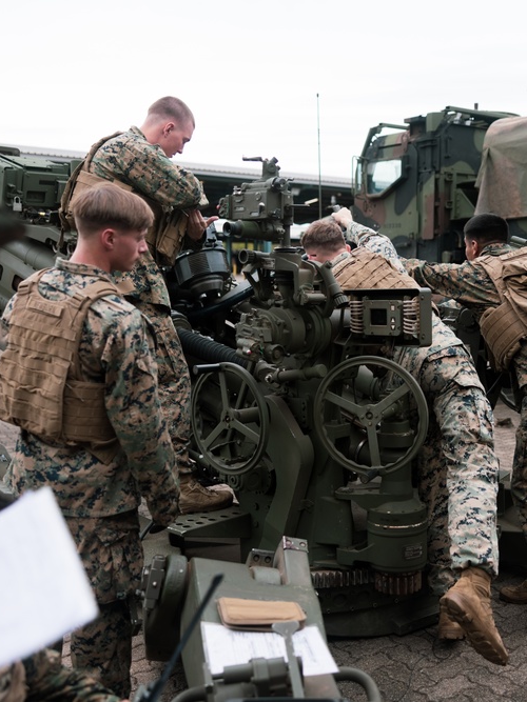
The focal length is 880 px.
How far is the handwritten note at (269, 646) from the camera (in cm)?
226.2
